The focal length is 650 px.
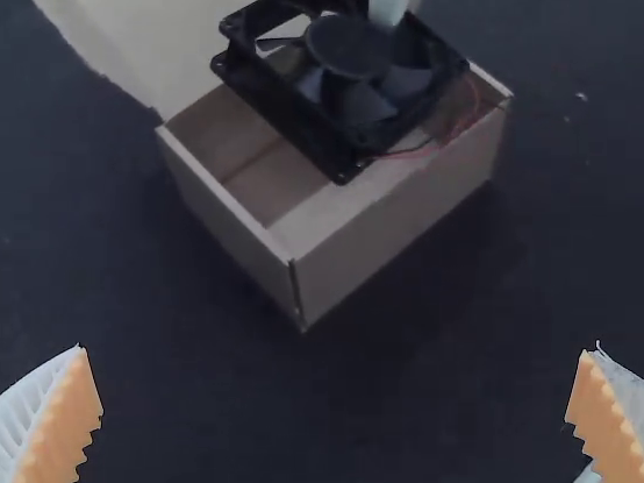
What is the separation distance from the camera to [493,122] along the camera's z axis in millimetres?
367

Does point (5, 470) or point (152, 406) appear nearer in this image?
point (5, 470)

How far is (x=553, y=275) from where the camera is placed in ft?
1.315

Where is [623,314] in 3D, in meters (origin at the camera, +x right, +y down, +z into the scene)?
(0.201, 0.048, 0.383)

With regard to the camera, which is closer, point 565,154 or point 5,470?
point 5,470

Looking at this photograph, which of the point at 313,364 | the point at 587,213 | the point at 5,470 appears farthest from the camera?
the point at 587,213

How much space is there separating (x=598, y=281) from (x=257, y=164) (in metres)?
0.252

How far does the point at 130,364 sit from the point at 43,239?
127 mm

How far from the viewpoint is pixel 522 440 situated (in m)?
0.348

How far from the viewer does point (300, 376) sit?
376 mm

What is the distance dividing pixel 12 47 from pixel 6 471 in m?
0.583

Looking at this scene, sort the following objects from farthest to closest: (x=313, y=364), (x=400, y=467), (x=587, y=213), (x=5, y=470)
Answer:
(x=587, y=213)
(x=313, y=364)
(x=400, y=467)
(x=5, y=470)

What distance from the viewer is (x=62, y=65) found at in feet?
1.727

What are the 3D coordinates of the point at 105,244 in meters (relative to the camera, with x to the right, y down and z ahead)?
(-0.152, 0.002, 0.428)

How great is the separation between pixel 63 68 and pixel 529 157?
1.348 feet

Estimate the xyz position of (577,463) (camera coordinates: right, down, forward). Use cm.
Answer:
(15.3, 13.3, 33.8)

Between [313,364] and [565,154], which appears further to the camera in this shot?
[565,154]

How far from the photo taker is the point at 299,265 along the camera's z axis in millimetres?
315

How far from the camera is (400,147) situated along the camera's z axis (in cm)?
45.3

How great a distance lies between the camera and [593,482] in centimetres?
32.7

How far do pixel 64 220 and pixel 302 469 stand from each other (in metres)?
0.249

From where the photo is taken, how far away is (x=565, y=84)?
0.485m

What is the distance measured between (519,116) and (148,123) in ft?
0.947
